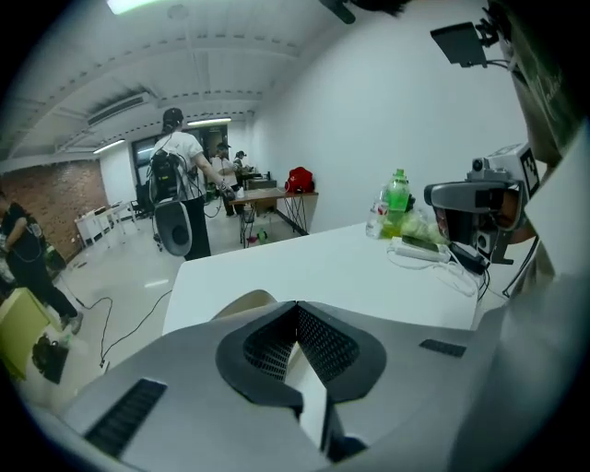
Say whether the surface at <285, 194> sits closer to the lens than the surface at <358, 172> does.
no
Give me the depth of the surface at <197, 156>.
93.3 cm
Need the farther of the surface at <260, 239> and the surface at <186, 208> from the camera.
the surface at <260, 239>
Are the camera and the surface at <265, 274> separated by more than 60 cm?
no
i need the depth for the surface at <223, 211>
334.3 cm
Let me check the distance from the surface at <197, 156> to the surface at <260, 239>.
132.2 cm
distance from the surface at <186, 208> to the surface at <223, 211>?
251.9 cm
